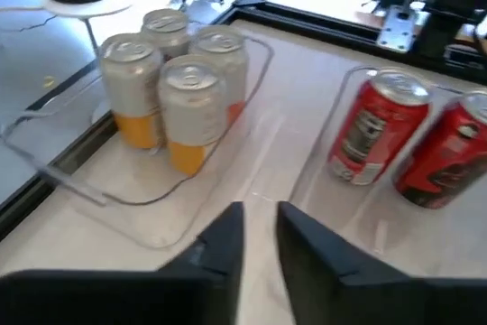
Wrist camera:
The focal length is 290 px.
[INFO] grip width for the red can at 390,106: 6 cm
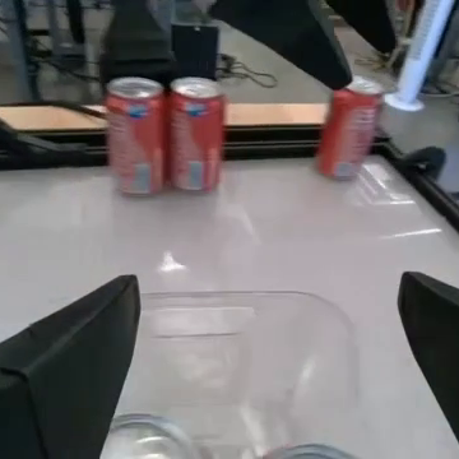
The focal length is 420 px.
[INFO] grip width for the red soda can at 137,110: 6 cm
